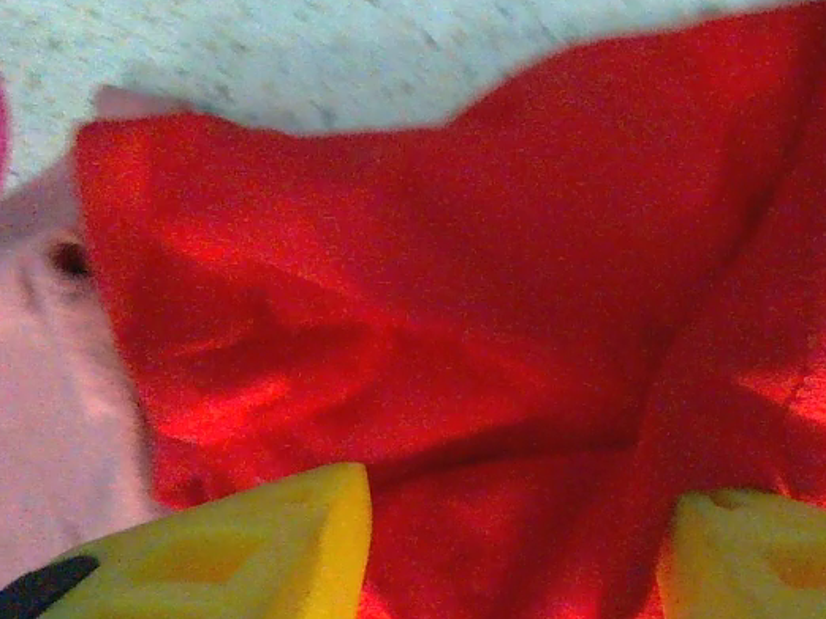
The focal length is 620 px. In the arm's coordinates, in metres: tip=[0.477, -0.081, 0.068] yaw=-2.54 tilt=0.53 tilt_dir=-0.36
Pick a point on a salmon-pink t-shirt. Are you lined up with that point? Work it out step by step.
Salmon-pink t-shirt: at (49, 417)
Where the gripper would land: (569, 428)
Offset right in the picture: about -0.147 m
Offset up in the picture: about -0.009 m
Picture right, in the arm's axes = (cos(yaw), sin(yaw)) = (cos(-2.54), sin(-2.54)) = (-0.824, -0.566)
Picture up, in the arm's axes = (-sin(yaw), cos(yaw)) = (0.566, -0.824)
Move = offset right * picture right + offset up * picture up = -0.147 * (-0.824, -0.566) + (-0.009) * (0.566, -0.824) = (0.116, 0.091) m
New position = tip + move = (0.477, -0.081) + (0.116, 0.091) = (0.593, 0.010) m
Distance to move = sqrt(0.116^2 + 0.091^2) = 0.147 m
Lined up (within 0.02 m)? 0.147 >= 0.02, so no
